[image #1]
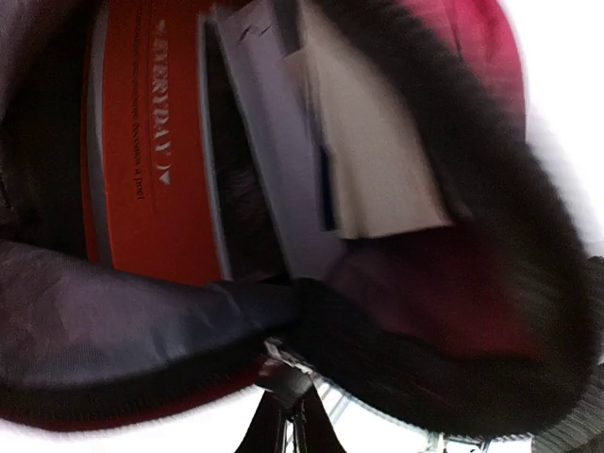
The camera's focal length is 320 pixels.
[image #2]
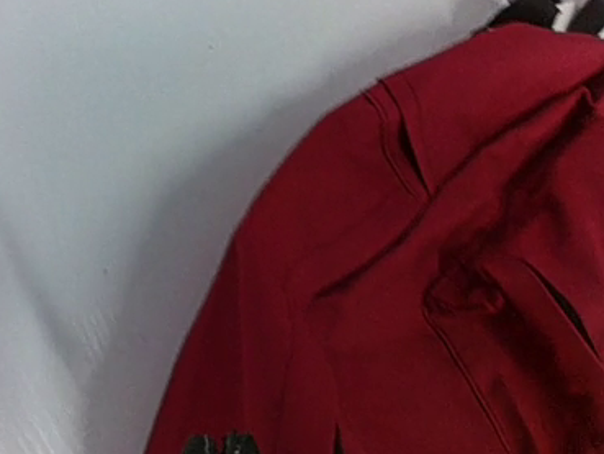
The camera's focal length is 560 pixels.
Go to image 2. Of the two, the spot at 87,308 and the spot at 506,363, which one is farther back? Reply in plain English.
The spot at 506,363 lies farther out.
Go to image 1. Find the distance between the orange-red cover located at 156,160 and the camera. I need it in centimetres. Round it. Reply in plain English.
12 cm from the camera.
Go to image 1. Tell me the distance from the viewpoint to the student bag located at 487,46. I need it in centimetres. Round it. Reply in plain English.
Maybe 17 cm.
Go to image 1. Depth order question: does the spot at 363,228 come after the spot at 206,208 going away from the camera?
Nope
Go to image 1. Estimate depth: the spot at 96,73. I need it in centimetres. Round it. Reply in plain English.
The spot at 96,73 sits about 11 cm away.
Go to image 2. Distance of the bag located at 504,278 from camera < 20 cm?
Nope
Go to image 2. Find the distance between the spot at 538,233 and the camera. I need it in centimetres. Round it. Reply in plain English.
Approximately 26 cm.
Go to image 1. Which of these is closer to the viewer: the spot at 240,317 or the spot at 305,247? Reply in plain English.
The spot at 240,317, I think.
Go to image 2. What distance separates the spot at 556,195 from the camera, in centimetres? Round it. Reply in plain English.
It's about 27 cm away.
